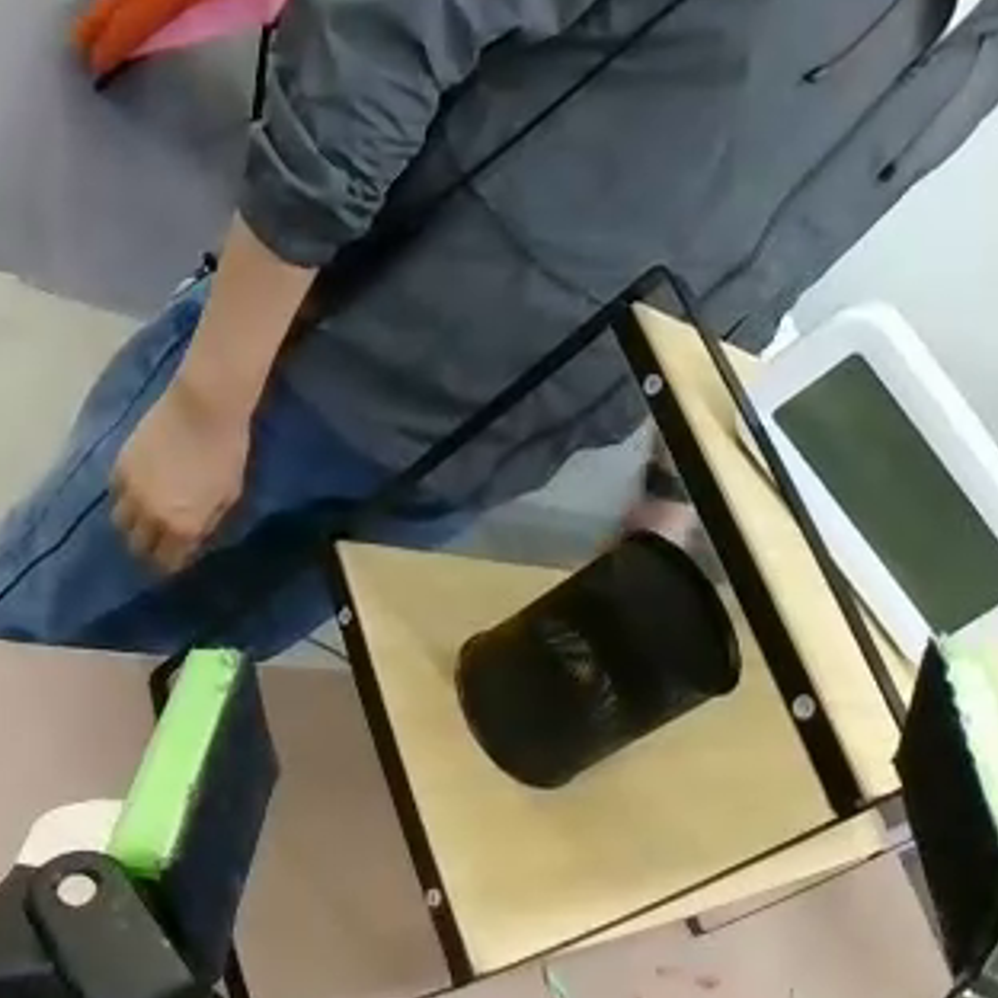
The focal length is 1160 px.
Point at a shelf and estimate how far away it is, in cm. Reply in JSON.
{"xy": [599, 849], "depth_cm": 49.6}
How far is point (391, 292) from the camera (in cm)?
73.6
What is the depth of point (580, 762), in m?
0.488
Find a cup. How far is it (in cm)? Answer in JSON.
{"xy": [599, 660], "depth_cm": 46.7}
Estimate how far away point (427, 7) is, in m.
0.574
